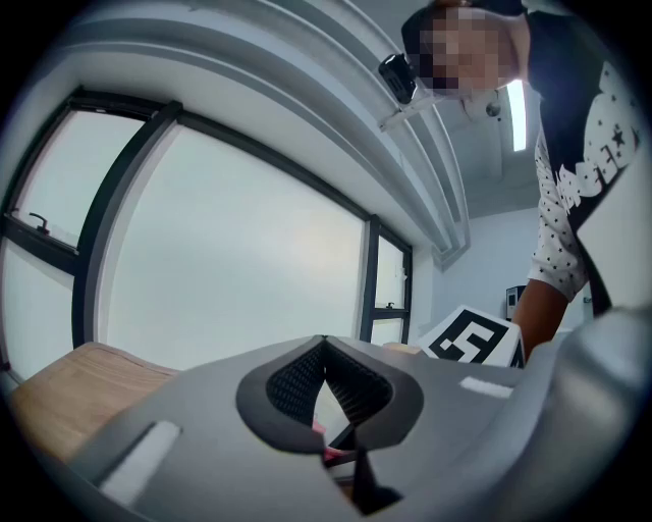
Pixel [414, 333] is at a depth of 1618 mm.
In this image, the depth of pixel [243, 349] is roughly 680 mm.
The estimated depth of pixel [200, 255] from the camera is 601 mm.
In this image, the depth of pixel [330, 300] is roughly 1065 mm.
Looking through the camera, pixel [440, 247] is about 2249 mm away.
